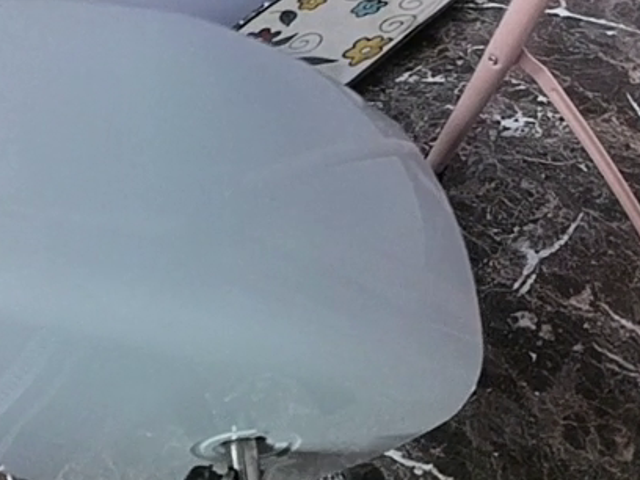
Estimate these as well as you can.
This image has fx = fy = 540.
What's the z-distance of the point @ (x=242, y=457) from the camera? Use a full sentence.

The distance between the lens and the point @ (x=242, y=457) is 9.1 cm.

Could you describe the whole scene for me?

A large, smooth, pale grey-blue object with a rounded edge fills most of the left and centre of the view, with a bit of metal at the bottom. Behind it is a flat piece decorated with colourful flowers and swirls, and pink tubular legs stand at the upper right. The surface underneath is dark brown with white marble-like veins.

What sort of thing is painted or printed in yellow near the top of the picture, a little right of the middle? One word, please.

Flower

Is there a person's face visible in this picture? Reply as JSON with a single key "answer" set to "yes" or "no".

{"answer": "no"}

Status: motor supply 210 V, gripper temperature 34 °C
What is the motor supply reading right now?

The motor supply is reading 210 V.

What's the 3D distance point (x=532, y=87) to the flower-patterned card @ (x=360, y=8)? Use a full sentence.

Between point (x=532, y=87) and the flower-patterned card @ (x=360, y=8), the distance is 22.5 cm.

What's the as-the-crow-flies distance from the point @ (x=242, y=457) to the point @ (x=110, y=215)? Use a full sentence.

Between the point @ (x=242, y=457) and the point @ (x=110, y=215), the distance is 5.0 cm.

